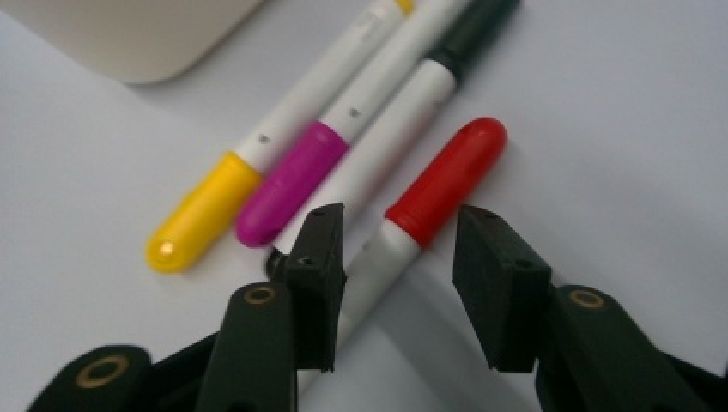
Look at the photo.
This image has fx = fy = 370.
Seen from the camera, the spot at pixel (344, 213) lies at a depth of 119 mm.
The red-capped marker at (430, 201) and the spot at pixel (361, 366) sit about 56 mm from each other.
Checking the spot at pixel (546, 337) against the red-capped marker at (430, 201), the farther from the camera turns out to be the red-capped marker at (430, 201).
Measured from the camera, the spot at pixel (332, 98) is 133 mm away.
The spot at pixel (361, 366) has a depth from the camera of 116 mm.
The distance from the spot at pixel (546, 337) to the spot at pixel (117, 110) is 181 mm.
The spot at pixel (42, 48) is at a depth of 180 mm.
Measured from the camera, the spot at pixel (117, 110) is 161 mm away.
